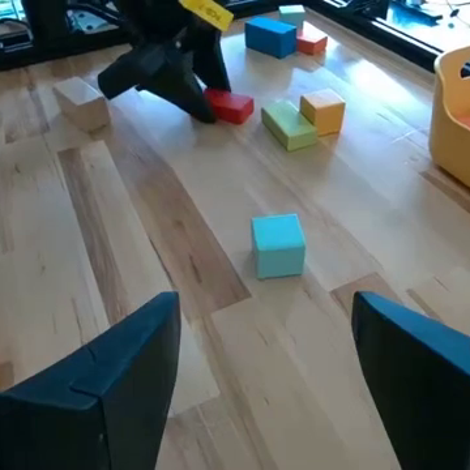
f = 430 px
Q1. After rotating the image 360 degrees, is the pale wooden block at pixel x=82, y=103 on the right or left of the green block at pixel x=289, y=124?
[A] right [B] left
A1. [B]

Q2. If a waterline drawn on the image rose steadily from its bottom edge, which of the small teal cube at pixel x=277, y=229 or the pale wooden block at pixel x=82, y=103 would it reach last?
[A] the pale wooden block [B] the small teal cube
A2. [A]

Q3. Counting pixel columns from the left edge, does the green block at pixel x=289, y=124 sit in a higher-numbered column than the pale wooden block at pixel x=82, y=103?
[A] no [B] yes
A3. [B]

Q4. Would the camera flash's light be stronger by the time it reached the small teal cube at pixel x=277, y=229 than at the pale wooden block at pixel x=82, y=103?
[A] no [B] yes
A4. [B]

